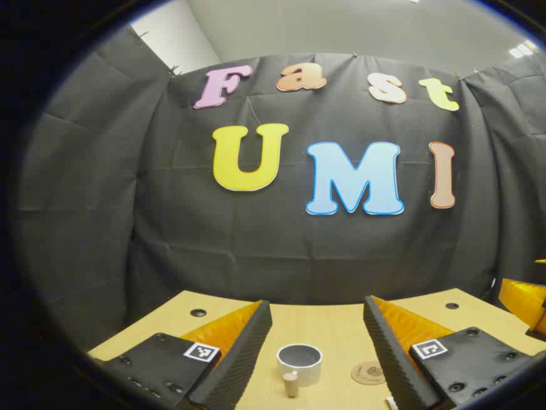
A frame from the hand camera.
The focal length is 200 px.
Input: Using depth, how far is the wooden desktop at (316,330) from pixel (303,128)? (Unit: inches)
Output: My estimate is 30.6 in.
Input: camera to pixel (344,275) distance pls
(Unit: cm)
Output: The depth is 65.4 cm.
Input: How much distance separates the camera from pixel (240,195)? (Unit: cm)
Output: About 73.2 cm from the camera.
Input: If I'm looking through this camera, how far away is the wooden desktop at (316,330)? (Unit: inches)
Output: Around 18.4 in.
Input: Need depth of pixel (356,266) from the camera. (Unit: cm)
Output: Approximately 64.7 cm.
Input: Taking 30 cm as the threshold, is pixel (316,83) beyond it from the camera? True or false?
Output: True
